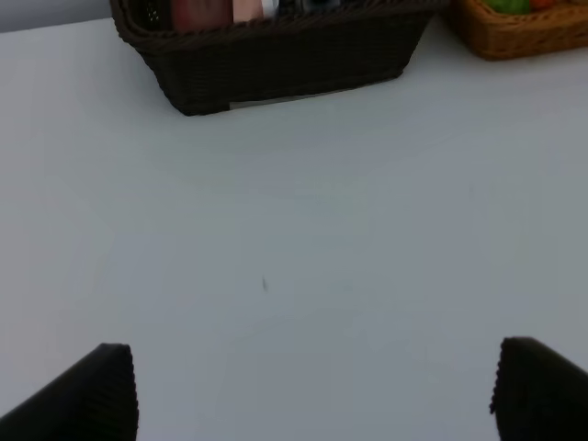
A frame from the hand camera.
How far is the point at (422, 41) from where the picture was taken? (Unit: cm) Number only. 62.0
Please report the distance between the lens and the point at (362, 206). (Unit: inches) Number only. 18.7
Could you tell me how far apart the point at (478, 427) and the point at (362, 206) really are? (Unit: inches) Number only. 7.6
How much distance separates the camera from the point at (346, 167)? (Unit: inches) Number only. 19.9
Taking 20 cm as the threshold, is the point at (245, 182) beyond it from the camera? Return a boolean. True
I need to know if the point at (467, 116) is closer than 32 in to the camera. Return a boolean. True
